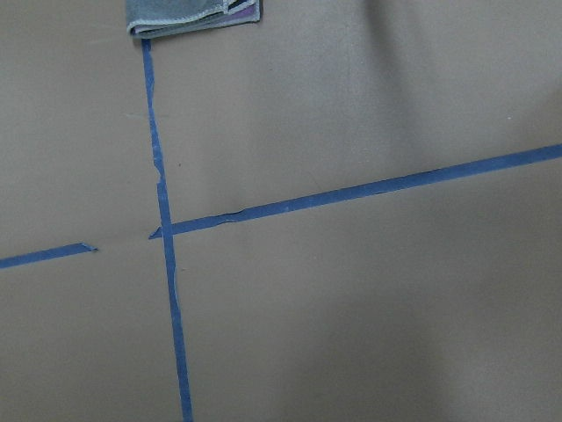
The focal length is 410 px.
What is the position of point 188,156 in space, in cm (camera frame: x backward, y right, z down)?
(-37.3, -8.6, -4.9)

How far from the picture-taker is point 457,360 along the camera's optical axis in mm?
302

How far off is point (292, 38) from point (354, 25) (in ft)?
0.178

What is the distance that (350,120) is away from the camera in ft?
1.116

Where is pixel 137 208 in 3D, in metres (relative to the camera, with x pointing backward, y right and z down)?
(-0.380, -0.135, -0.001)

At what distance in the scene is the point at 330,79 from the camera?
34.8 centimetres

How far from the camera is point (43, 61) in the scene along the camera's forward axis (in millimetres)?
425

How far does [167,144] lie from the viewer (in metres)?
0.379

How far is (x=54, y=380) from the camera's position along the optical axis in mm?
382

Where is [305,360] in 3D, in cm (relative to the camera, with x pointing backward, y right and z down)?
(-33.0, 1.9, 12.2)

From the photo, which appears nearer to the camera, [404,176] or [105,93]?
[404,176]

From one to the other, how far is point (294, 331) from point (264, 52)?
0.803 feet

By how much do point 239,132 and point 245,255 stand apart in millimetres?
110

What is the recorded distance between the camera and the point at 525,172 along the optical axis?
0.999 ft

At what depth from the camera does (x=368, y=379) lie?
31.6cm

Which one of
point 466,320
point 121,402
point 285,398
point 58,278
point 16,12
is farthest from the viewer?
point 16,12

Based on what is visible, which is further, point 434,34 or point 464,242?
point 434,34

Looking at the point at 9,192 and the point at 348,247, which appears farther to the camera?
the point at 9,192

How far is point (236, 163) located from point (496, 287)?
9.09 inches

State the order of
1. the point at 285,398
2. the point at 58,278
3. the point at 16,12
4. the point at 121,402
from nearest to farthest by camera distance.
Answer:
the point at 285,398 → the point at 121,402 → the point at 58,278 → the point at 16,12

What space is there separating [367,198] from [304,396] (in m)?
0.168

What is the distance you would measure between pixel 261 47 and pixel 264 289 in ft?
0.706

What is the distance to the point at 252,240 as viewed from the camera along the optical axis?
1.149 feet
